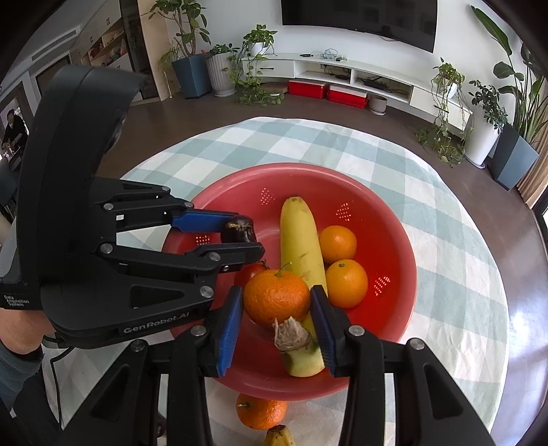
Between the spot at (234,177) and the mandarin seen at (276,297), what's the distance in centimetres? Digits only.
13.0
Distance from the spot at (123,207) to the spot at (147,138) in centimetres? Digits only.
192.5
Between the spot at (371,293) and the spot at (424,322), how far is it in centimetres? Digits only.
7.4
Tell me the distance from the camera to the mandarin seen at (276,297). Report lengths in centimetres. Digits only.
9.9
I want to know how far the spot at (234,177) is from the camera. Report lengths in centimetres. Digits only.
18.9
